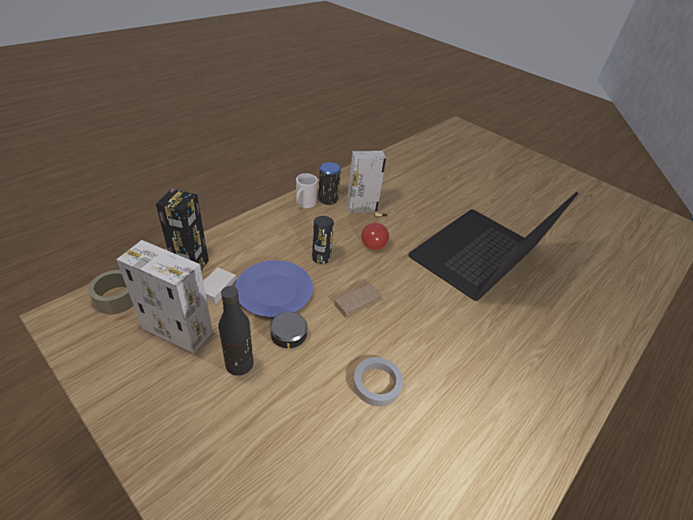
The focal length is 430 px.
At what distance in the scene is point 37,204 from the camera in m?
2.39

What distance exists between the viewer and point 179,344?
3.116 feet

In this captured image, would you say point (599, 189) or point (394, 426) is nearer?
point (394, 426)

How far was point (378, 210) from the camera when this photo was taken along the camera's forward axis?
1.40m

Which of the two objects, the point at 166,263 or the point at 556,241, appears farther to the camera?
the point at 556,241

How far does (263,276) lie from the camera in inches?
44.47

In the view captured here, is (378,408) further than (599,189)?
No

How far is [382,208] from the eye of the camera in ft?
4.62

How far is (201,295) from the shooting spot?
35.15 inches

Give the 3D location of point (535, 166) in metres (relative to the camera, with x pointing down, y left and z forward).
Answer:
(-0.368, -0.747, 1.703)

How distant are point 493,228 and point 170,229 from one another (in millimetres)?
945

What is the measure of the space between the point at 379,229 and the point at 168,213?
54.8 cm

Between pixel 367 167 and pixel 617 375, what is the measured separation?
0.83 metres

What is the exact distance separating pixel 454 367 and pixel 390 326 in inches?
6.92

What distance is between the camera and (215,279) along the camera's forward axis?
1075mm

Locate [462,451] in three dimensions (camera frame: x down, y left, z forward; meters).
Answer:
(0.374, -0.225, 0.840)

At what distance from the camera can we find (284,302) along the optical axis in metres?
1.07
